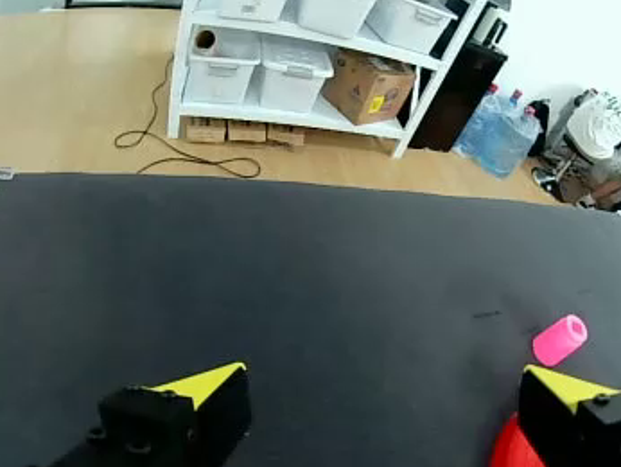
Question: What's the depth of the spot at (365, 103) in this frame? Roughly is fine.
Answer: 1.57 metres

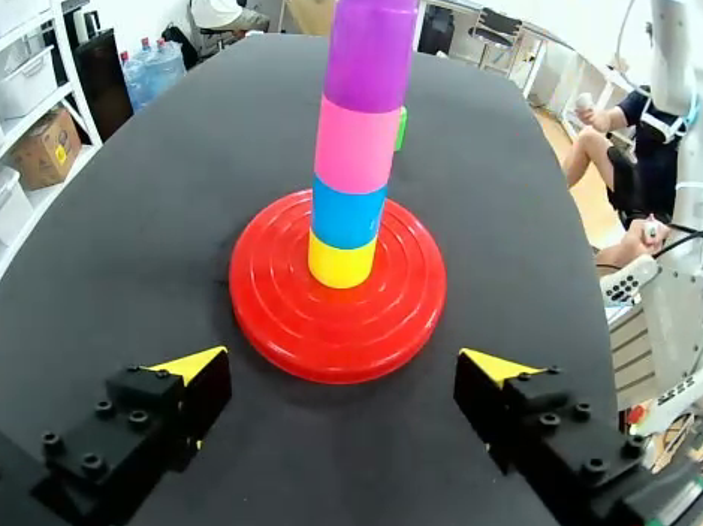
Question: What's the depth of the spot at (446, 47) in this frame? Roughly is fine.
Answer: 2.10 metres

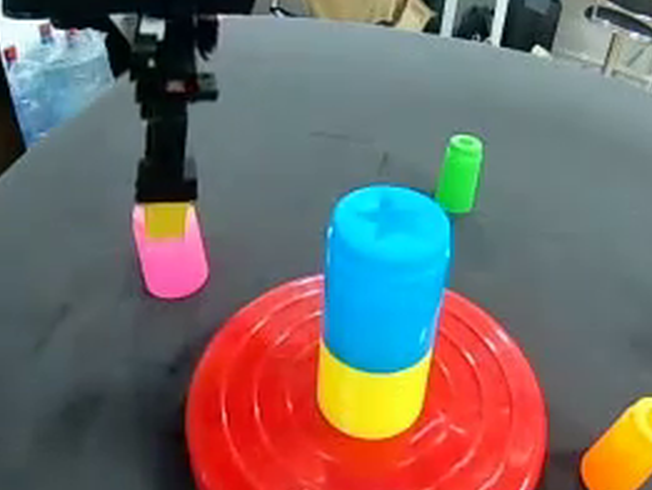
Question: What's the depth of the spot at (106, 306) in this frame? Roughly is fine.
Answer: 0.30 metres

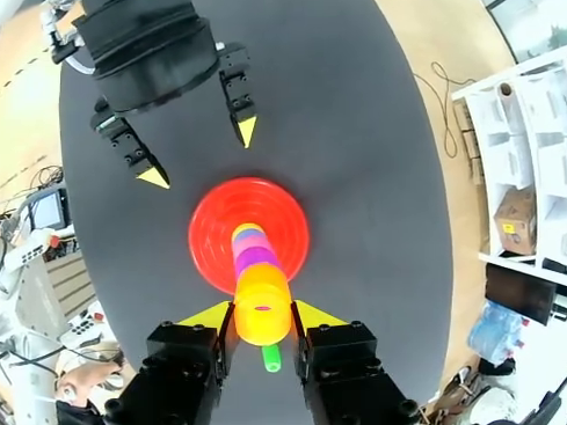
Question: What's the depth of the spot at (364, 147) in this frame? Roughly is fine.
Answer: 0.37 metres

